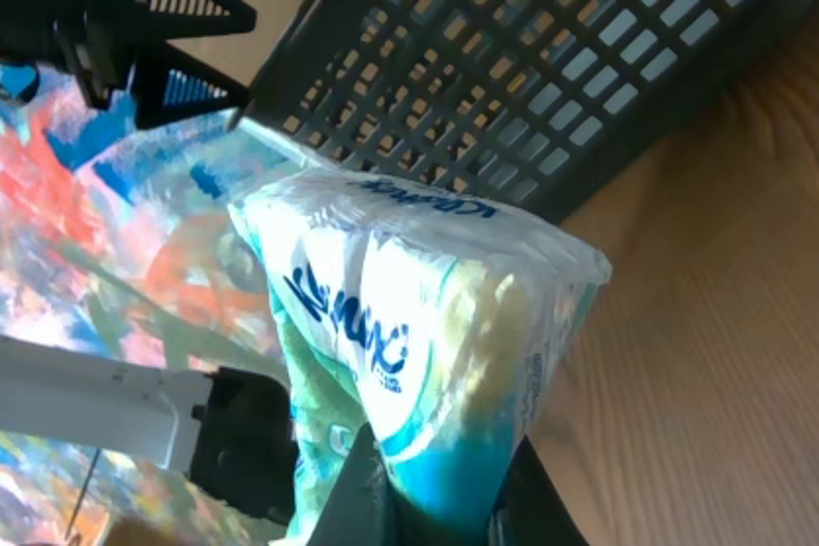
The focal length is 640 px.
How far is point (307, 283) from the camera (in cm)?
8.9
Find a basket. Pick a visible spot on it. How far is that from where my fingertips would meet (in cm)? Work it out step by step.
Where the fingertips would meet: pixel (421, 470), depth ≈ 9.5 cm
Basket: pixel (535, 20), depth ≈ 44.2 cm
Forward = object depth − fingertip depth = 44.2 − 9.5 = 34.7 cm
Right of the fingertips ≈ 7.8 cm
Down from the fingertips ≈ -18.5 cm
Total distance = √(forward² + right² + down²) = √(34.7² + 7.8² + (-18.5)²) = 40.1 cm
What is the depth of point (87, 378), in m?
0.462
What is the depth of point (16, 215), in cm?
108.1
